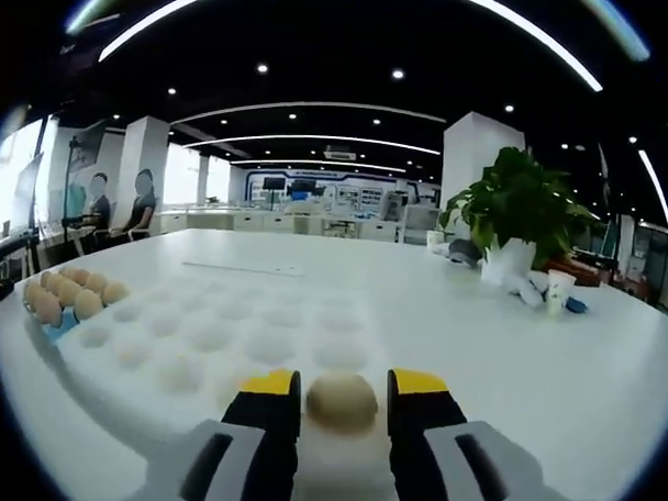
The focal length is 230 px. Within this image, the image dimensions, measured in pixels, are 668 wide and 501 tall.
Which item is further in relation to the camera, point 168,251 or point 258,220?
point 258,220

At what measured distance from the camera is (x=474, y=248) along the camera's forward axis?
690 millimetres

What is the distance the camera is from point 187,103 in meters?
3.06

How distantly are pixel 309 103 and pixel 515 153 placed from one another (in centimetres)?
412.4

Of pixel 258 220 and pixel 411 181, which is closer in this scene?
pixel 258 220

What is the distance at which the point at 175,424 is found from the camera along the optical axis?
0.238 ft

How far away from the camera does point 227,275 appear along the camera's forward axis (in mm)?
425

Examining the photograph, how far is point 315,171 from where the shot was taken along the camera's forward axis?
5600 millimetres

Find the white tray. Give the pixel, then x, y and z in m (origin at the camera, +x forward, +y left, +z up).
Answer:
(208,343), at (0.155, 0.101, -0.072)

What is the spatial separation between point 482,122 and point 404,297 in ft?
11.95

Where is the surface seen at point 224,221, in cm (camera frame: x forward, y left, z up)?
(342.1, 175.2, 48.3)

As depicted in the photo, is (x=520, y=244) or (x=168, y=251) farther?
(x=168, y=251)

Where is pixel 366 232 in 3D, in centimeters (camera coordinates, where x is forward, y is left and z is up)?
(277.8, -38.9, 22.0)

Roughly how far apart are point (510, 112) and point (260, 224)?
160.63 inches

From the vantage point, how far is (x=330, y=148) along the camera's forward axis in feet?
17.51

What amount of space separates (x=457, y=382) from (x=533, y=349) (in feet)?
0.50

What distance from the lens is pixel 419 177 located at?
17.963ft

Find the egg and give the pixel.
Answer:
(341, 400)

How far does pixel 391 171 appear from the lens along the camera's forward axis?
18.077ft
